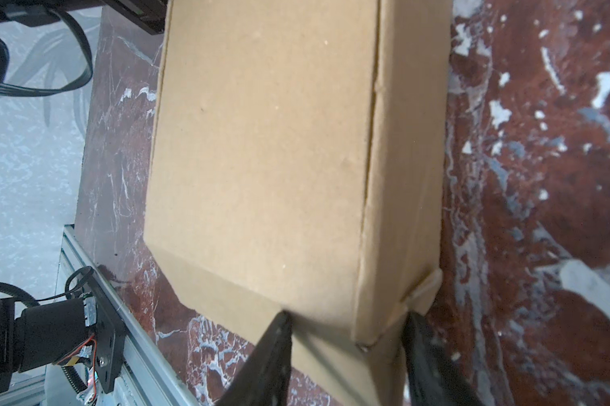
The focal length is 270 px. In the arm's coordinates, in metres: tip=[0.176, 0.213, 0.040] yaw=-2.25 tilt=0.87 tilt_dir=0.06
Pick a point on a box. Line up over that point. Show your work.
Box: pixel (269, 114)
Where the gripper would land: (341, 325)
Offset right in the picture ≈ -0.017 m
Offset up in the picture ≈ 0.069 m
Picture right, in the arm's axes = (cos(yaw), sin(yaw)) = (cos(-2.25), sin(-2.25)) = (-0.628, -0.778)
Picture up, in the arm's axes = (-sin(yaw), cos(yaw)) = (0.778, -0.628)
Move = offset right * picture right + offset up * picture up = -0.017 * (-0.628, -0.778) + 0.069 * (0.778, -0.628) = (0.064, -0.030) m
Target = tip + move = (0.176, 0.213) + (0.064, -0.030) = (0.240, 0.183) m
Length of the move = sqrt(0.064^2 + (-0.030)^2) = 0.071 m
Lined up already (within 0.02 m)? 0.071 >= 0.02, so no
